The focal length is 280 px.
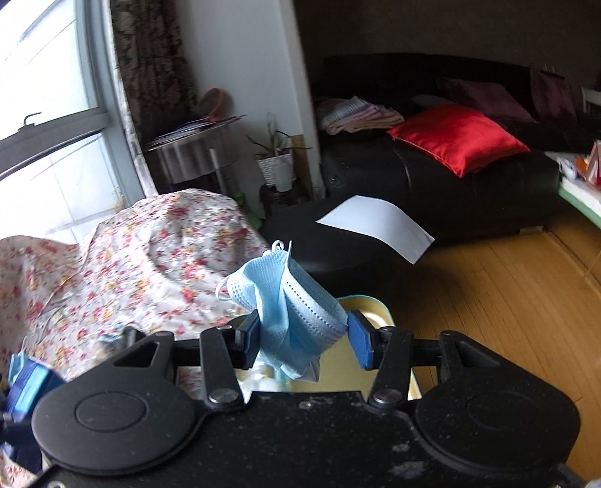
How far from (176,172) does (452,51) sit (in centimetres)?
223.5

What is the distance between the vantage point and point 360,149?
965 mm

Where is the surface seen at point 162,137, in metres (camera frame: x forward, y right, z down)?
(0.804, -0.490, -0.370)

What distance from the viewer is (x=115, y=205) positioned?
119.2 cm

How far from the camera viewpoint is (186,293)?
1.216 ft

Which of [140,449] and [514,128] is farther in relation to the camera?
[514,128]

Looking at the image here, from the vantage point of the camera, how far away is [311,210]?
76.1 centimetres

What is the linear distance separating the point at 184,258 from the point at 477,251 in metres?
0.96

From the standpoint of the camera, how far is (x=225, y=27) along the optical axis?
2.691ft

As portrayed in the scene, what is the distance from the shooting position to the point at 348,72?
5.573ft

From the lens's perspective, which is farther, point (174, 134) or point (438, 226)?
point (438, 226)

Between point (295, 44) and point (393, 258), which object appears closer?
point (393, 258)

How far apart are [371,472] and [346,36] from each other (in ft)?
7.47

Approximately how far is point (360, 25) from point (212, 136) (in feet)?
5.45

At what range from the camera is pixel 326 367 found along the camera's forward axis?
274 millimetres

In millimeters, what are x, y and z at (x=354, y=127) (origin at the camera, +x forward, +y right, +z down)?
(1061, 191, -490)

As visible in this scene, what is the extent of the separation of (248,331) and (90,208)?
1.66m

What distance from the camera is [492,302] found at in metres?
0.71

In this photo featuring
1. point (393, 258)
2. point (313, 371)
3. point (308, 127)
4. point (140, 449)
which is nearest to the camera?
point (140, 449)

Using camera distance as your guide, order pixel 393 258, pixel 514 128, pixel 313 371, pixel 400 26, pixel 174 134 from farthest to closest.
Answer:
pixel 400 26 > pixel 514 128 > pixel 174 134 > pixel 393 258 > pixel 313 371

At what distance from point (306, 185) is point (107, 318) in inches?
35.81

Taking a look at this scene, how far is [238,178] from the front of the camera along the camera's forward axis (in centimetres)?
109.7

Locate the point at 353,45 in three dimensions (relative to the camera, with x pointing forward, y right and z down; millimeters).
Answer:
(1670, 336, -1501)
